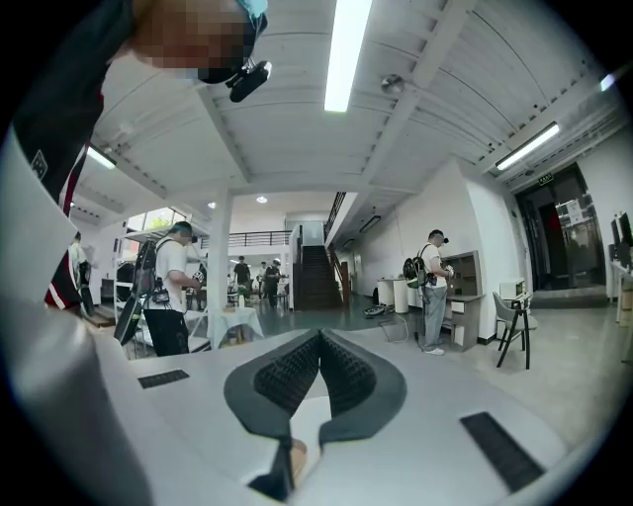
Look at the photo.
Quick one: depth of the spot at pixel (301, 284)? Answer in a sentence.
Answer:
From where the picture was taken, the spot at pixel (301, 284) is about 5.03 m away.
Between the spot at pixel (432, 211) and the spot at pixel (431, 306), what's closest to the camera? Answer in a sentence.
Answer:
Out of the spot at pixel (432, 211) and the spot at pixel (431, 306), closest to the camera is the spot at pixel (431, 306).
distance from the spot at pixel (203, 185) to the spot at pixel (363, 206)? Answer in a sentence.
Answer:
The segment joining the spot at pixel (203, 185) and the spot at pixel (363, 206) has a length of 3.93 m.
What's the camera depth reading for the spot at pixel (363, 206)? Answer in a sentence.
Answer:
The range from the camera to the spot at pixel (363, 206) is 4.02 m.
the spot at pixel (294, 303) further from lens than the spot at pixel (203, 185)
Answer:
Yes
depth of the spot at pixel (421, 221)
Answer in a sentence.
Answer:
Seen from the camera, the spot at pixel (421, 221) lies at a depth of 2.92 m.
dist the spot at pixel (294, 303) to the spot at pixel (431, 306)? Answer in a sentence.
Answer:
The distance from the spot at pixel (294, 303) to the spot at pixel (431, 306) is 3.65 m.
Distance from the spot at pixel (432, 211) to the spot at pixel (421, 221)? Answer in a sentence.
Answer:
The spot at pixel (432, 211) lies at a distance from the spot at pixel (421, 221) of about 0.39 m.
